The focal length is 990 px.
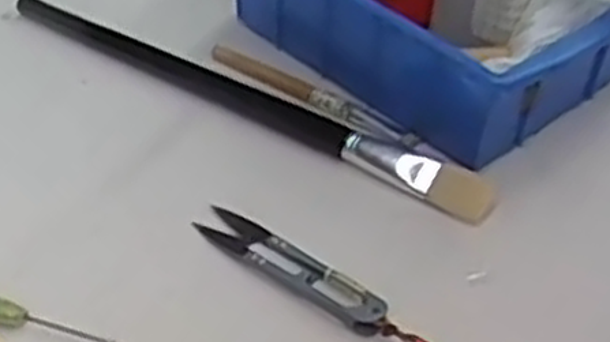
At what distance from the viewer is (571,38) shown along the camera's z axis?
1.591 feet

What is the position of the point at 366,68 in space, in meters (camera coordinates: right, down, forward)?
(0.031, -0.053, 0.530)

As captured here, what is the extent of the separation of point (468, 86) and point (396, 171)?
0.05 meters

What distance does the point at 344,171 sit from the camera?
50.5 centimetres

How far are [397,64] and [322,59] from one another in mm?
59

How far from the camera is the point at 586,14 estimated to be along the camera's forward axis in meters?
0.50

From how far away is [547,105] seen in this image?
1.710 feet

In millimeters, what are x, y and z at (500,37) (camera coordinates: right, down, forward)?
(99, -69, 533)

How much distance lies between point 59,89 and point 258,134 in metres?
0.12

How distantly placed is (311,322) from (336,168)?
10.0 cm

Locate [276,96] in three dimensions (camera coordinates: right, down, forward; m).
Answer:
(-0.016, -0.041, 0.548)

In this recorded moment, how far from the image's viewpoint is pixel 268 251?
45.7 cm

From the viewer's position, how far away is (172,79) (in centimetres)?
54.3

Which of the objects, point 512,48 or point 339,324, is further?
point 512,48

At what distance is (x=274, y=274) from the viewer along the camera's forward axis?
0.45m

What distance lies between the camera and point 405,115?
523 millimetres

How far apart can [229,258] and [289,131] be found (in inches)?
3.52

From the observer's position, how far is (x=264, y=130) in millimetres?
522

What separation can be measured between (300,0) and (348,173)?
0.341 feet
